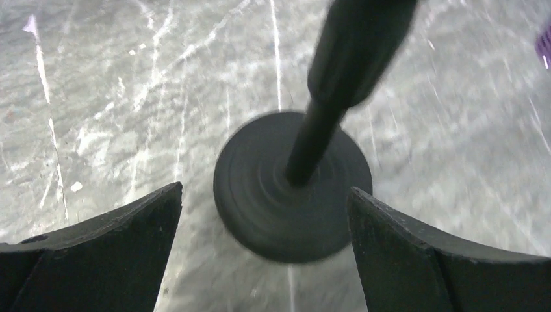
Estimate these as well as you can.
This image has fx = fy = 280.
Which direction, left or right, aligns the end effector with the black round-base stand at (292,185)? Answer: right
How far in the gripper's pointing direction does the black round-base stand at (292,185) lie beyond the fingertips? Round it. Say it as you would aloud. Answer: one inch
